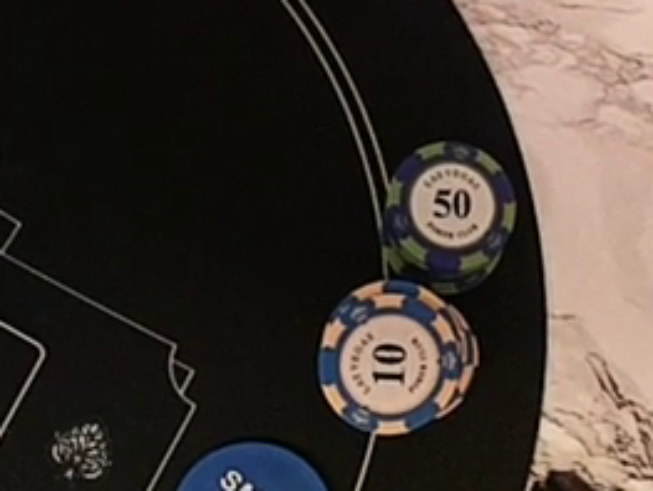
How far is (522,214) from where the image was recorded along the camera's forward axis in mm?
277

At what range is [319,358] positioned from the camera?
0.264 meters

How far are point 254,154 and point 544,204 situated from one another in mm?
98

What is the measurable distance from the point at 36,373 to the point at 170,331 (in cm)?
4.5

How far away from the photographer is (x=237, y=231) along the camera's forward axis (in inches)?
10.68

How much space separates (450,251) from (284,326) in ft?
0.183

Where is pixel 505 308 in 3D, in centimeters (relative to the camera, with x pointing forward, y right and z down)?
(27.0, 5.7, 2.1)

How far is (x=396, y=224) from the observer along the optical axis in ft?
0.841

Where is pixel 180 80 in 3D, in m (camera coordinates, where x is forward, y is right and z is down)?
(0.281, -0.049, -0.055)

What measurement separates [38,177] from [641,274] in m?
0.204

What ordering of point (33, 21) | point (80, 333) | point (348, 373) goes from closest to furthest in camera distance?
point (348, 373) < point (80, 333) < point (33, 21)

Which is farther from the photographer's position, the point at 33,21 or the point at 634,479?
the point at 33,21

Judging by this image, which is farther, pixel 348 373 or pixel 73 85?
pixel 73 85

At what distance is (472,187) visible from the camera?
0.851 ft

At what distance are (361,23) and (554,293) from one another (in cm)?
11.2

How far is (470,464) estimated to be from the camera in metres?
0.259

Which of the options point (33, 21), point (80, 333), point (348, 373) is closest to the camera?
point (348, 373)

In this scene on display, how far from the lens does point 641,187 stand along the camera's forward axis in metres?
0.283

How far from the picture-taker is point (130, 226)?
270mm

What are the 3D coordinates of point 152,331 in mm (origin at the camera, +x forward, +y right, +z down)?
(263, -53, 27)

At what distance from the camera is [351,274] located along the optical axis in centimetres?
27.0

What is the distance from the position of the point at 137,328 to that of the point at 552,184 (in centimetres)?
14.3
